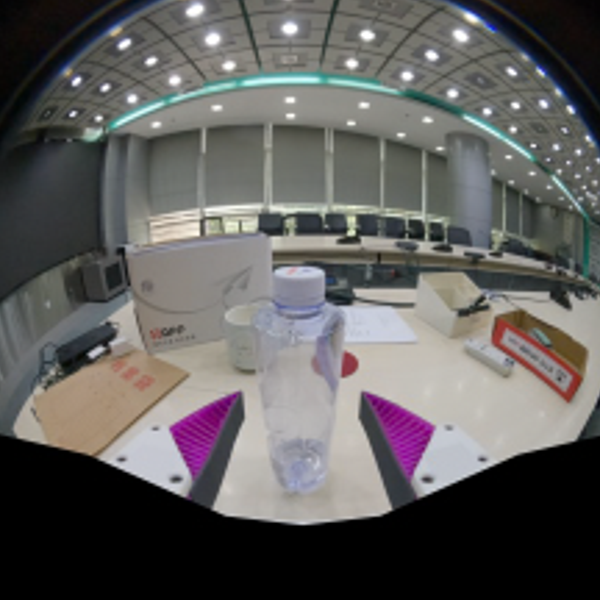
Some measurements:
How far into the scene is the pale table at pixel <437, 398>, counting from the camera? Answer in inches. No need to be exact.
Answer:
Maybe 13 in.
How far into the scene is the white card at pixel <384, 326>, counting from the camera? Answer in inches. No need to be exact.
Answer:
Maybe 23 in.
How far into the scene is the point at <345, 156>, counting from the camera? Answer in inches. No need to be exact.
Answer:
Maybe 186 in.
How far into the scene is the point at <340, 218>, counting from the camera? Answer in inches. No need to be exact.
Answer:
Maybe 189 in.
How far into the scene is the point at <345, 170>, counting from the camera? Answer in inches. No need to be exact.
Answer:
Maybe 191 in.
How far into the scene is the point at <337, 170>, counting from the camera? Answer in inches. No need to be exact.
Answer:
Maybe 190 in.
